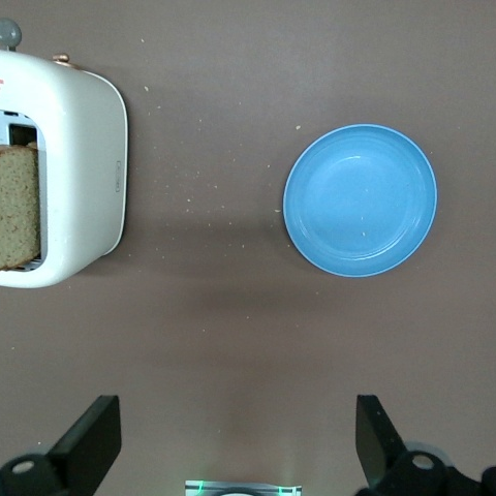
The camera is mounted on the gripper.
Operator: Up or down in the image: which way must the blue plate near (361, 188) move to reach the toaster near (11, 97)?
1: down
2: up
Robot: 2
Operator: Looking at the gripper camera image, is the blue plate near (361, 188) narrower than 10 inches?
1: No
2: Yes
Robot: 2
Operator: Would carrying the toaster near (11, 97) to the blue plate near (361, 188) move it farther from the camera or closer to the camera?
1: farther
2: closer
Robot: 1
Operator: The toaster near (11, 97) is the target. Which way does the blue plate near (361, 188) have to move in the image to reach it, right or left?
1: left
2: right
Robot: 1
